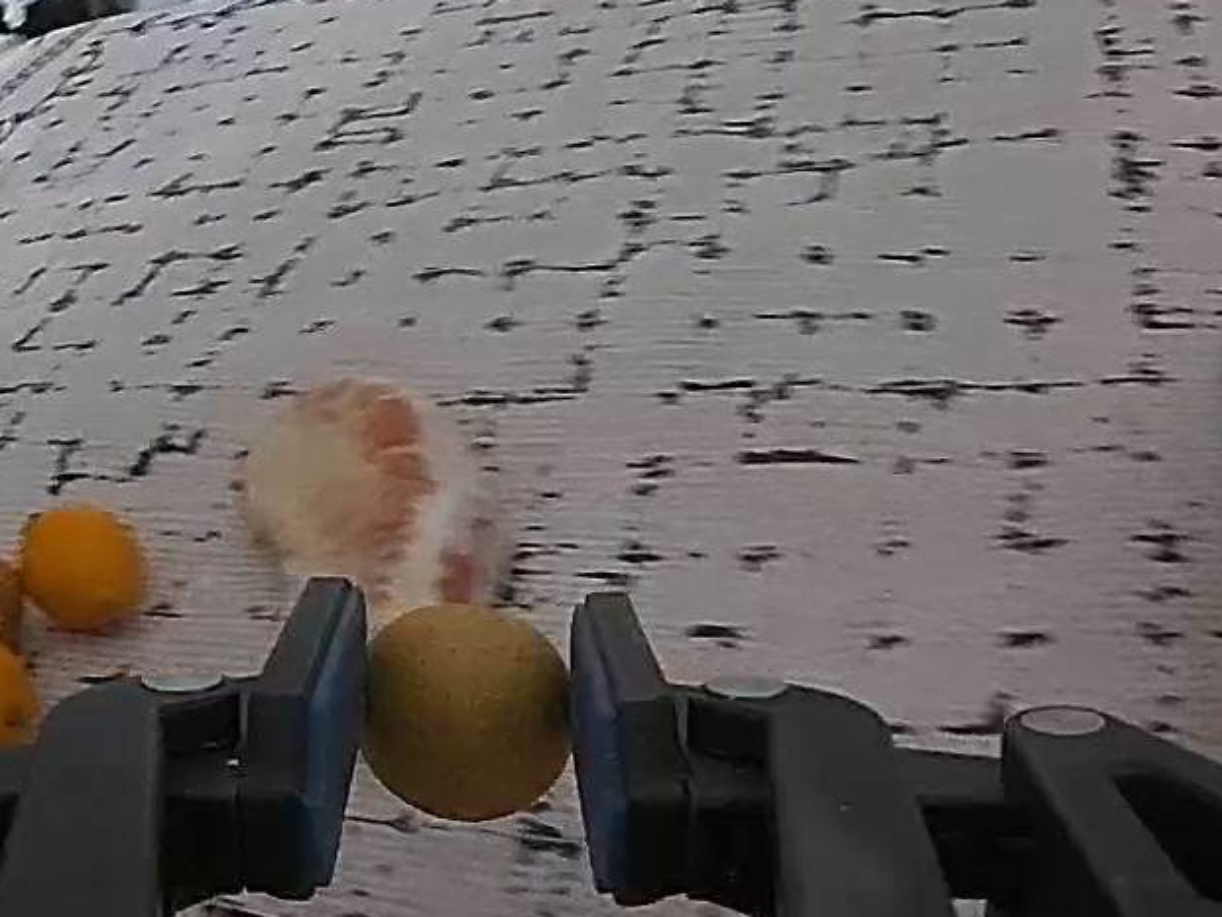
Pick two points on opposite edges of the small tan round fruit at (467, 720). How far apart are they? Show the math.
True size ≈ 2.0 cm
Edges: (467, 607), (467, 819)
Size in the image = 819 - 607 = 212 px
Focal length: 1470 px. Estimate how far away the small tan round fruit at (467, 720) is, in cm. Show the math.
Distance from the camera = focal length * true size / size in the image = 1470 * 2.0 / 212 = 13.9 cm
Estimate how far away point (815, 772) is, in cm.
8.6
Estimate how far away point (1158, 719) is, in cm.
18.7
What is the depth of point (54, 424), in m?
0.329
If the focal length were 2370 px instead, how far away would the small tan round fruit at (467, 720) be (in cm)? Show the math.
Distance from the camera = focal length * true size / size in the image = 2370 * 2.0 / 212 = 22.4 cm
